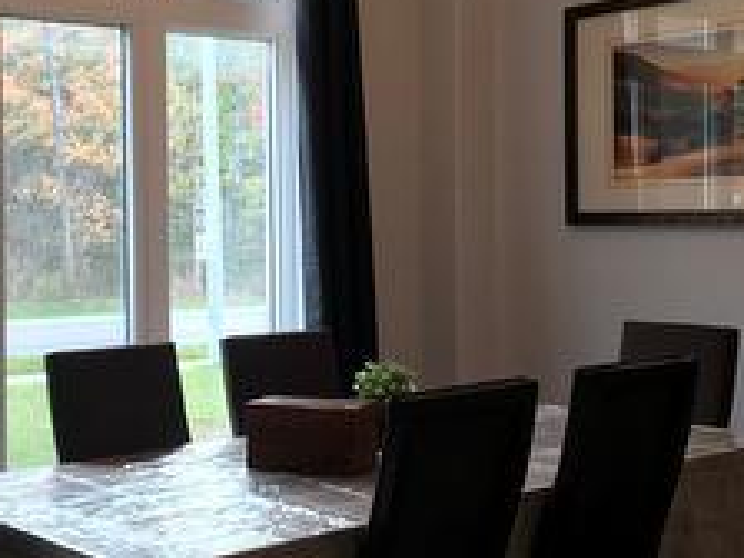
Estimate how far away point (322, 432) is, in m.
3.033
